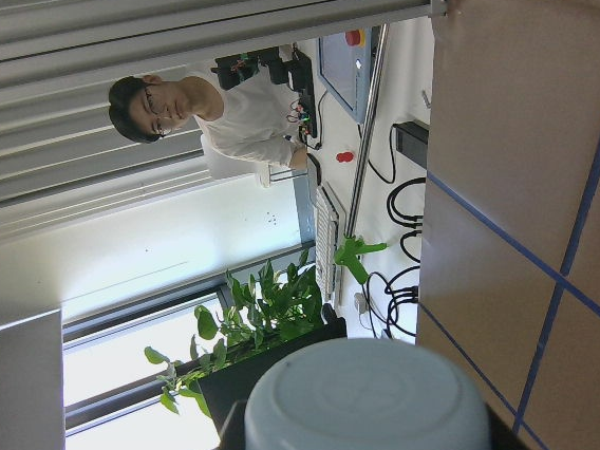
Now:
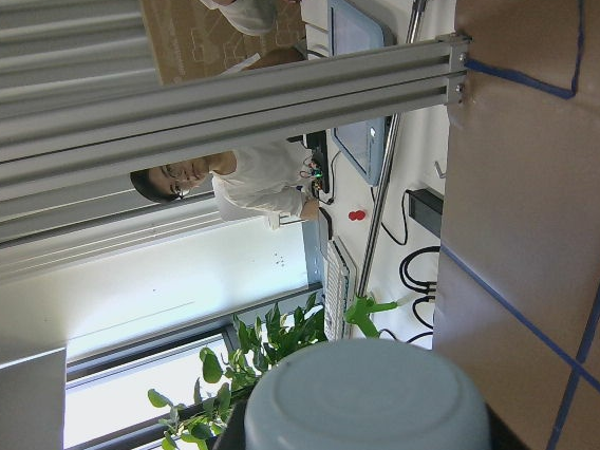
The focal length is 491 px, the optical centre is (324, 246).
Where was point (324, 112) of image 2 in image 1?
[302, 20]
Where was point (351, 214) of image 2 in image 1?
[338, 156]
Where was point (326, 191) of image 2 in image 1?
[314, 136]
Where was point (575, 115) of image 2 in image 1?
[561, 13]
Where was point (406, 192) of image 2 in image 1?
[393, 127]
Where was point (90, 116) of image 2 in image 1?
[53, 20]
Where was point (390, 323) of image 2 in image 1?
[379, 265]
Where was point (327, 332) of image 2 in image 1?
[319, 281]
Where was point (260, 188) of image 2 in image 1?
[247, 135]
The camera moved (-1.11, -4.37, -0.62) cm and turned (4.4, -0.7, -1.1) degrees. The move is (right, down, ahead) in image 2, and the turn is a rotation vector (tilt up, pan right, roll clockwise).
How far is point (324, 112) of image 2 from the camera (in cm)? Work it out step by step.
Match in image 1: (302, 20)
Lens distortion: small
Corrected for the turn = (302, 20) rotated by (-4.4, 0.7, 1.1) degrees = (312, 64)
Shift in y = 64 - 112 = -48 px
Pixels from centre = 64 - 246 = -182 px
Depth = (focal length * move down - pixels from centre * move ahead) / shift = (491 * (-4.37) - (-182) * (-0.62)) / (-48) = (-2145.67 - 112.84) / (-48) = -2258.51 / (-48) = 47.1 cm
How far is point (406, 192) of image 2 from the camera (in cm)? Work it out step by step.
Match in image 1: (393, 127)
Lens distortion: small
Corrected for the turn = (393, 127) rotated by (-4.4, 0.7, 1.1) degrees = (400, 167)
Shift in y = 167 - 192 = -25 px
Pixels from centre = 167 - 246 = -79 px
Depth = (focal length * move down - pixels from centre * move ahead) / shift = (491 * (-4.37) - (-79) * (-0.62)) / (-25) = (-2145.67 - 48.98) / (-25) = -2194.65 / (-25) = 87.8 cm
